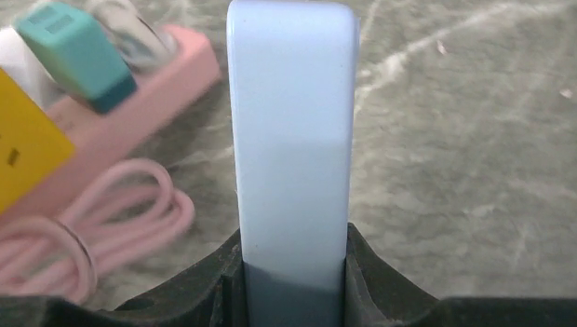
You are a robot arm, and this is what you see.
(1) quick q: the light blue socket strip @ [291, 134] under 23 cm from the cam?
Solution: Yes.
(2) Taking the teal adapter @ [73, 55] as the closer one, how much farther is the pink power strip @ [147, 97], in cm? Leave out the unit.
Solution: 3.6
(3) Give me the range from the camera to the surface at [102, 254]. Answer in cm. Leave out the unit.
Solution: 20.8
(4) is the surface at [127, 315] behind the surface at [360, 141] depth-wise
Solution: No.
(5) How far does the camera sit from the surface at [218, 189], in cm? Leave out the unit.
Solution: 26.7
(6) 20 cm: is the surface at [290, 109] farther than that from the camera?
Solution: No.
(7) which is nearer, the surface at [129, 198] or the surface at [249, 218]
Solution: surface at [249, 218]
